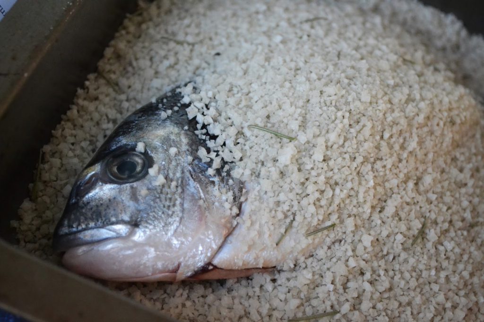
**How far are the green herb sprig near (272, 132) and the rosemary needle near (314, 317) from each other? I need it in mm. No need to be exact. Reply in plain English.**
Somewhere around 68 mm.

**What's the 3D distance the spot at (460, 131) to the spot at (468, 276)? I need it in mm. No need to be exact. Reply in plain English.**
About 62 mm apart.

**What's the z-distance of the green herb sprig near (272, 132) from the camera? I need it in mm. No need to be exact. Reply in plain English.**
263 mm, roughly.

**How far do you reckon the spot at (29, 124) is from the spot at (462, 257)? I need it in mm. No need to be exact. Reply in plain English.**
Roughly 173 mm in a straight line.

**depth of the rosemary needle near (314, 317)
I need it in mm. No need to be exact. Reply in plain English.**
It's about 256 mm away.

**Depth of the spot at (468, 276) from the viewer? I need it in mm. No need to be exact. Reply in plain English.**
The spot at (468, 276) sits about 275 mm away.

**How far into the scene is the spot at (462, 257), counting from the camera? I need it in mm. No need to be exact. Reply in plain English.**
Maybe 279 mm.

